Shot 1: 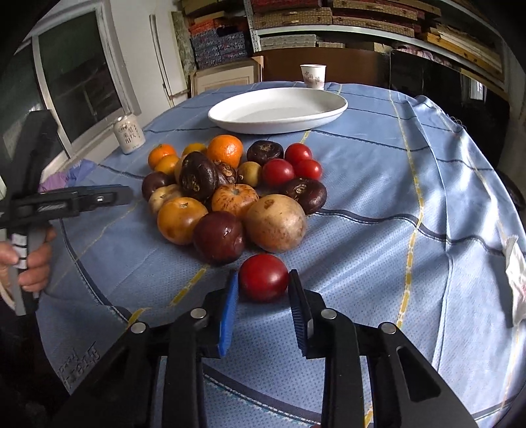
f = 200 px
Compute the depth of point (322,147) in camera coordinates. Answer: around 9.9 inches
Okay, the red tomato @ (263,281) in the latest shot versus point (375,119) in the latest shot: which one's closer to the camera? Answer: the red tomato @ (263,281) in the latest shot
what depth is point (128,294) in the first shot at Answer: around 5.1 inches
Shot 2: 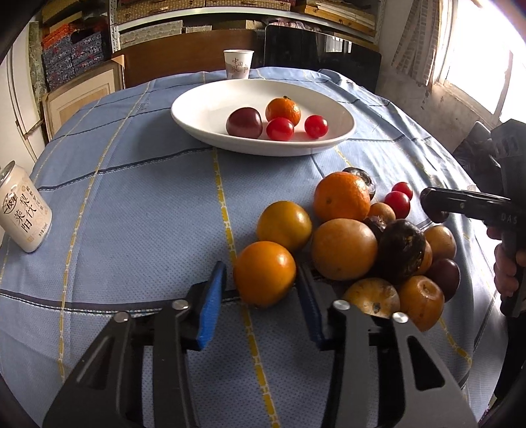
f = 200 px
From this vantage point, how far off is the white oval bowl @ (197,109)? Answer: around 10.3 inches
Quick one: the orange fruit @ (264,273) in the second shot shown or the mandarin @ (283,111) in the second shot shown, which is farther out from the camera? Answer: the mandarin
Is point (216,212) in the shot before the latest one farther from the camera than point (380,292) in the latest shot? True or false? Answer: true
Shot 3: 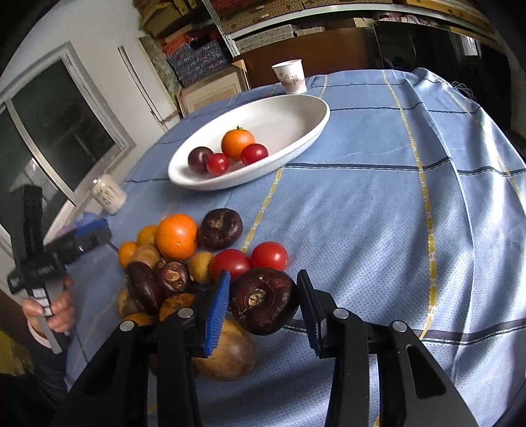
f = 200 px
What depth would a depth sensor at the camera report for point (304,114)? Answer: around 11.3 inches
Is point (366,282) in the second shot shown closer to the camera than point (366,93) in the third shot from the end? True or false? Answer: true
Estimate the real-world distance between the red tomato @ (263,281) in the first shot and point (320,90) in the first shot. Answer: around 16.9 inches
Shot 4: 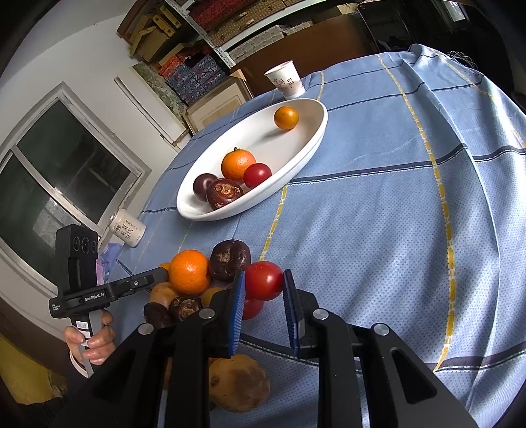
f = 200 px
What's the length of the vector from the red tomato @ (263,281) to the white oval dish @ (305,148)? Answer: around 5.1 inches
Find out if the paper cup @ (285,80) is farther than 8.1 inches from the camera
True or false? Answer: true
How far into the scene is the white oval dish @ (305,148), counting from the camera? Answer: around 7.1 inches
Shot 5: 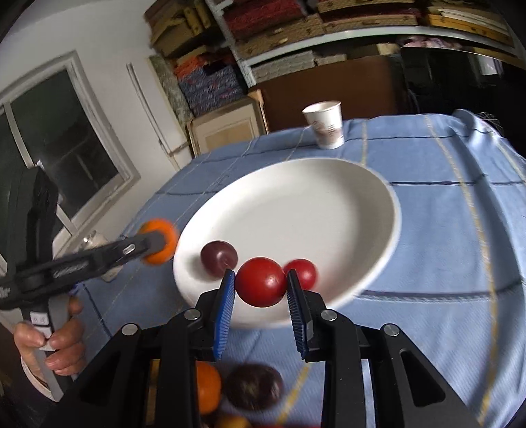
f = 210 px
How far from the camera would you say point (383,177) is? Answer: around 10.4 inches
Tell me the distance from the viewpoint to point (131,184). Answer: around 48.1 inches
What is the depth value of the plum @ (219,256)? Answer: around 8.0 inches
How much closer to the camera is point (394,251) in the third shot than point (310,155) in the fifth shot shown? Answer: 10.6 inches
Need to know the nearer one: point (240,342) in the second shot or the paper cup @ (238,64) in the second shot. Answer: point (240,342) in the second shot
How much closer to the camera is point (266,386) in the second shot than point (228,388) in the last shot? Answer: 0.9 inches
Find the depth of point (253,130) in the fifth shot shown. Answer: around 50.0 inches
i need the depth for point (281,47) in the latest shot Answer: around 36.7 inches
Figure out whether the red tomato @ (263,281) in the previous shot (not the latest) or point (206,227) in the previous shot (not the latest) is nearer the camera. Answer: the red tomato @ (263,281) in the previous shot (not the latest)
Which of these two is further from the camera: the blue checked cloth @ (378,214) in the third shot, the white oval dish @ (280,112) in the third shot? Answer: the white oval dish
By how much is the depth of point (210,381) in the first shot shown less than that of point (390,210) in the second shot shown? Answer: 2.7 inches
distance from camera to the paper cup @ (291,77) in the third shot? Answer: around 14.7 inches
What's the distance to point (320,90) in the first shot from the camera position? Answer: around 14.3 inches
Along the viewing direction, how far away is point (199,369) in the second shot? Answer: around 3.6 inches
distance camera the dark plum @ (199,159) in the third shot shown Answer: around 10.1 inches
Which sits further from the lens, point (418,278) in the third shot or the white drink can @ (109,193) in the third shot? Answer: the white drink can @ (109,193) in the third shot
